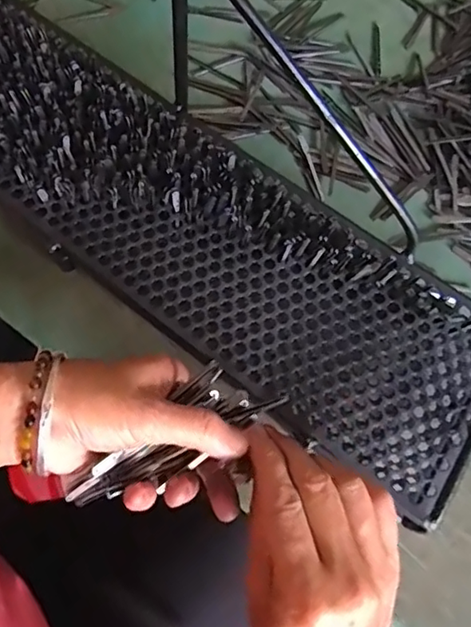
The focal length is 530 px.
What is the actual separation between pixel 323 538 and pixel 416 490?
0.104m

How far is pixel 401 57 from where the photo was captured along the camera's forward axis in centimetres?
50.3

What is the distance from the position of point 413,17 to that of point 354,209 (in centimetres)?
23.4

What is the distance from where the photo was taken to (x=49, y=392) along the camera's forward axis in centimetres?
27.6

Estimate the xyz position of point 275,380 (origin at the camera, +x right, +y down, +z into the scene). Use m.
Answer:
(0.026, 0.040, 0.369)

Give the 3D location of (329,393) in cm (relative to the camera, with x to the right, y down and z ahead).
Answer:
(6.0, 4.8, 36.6)

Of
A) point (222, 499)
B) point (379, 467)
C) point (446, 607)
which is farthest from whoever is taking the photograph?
point (446, 607)

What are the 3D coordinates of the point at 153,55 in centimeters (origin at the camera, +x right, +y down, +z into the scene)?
(-8.0, -25.0, 47.5)

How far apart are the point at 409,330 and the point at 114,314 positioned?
0.721 ft

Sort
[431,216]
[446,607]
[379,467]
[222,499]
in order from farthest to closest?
[431,216]
[446,607]
[379,467]
[222,499]

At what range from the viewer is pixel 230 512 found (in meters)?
0.314

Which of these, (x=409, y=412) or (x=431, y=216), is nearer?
(x=409, y=412)

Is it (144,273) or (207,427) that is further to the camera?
(144,273)

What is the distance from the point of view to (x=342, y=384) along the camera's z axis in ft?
1.207

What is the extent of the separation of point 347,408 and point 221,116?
27.7 cm

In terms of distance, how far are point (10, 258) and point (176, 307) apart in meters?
0.156

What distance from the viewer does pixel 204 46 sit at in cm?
48.7

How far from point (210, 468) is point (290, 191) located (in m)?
0.200

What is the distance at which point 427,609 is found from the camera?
410 millimetres

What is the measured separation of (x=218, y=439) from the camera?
297 mm

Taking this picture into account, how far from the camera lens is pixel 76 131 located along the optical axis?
36.9cm

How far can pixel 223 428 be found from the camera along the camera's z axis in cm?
30.0
